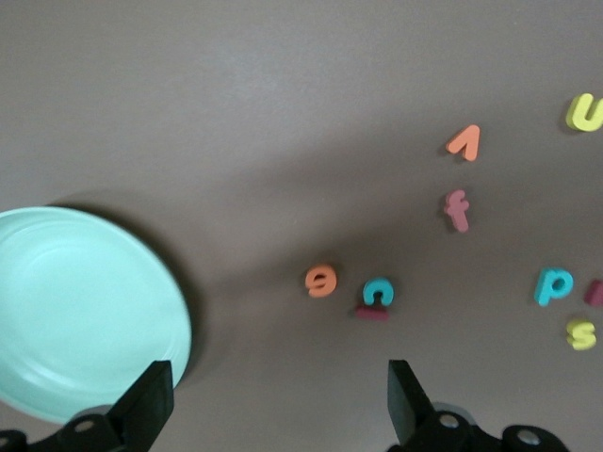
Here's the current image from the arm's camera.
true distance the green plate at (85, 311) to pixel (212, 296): 110 millimeters
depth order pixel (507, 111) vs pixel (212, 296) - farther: pixel (212, 296)
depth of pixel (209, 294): 309 millimeters
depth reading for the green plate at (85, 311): 310 millimeters
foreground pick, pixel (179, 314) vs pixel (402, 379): pixel (402, 379)
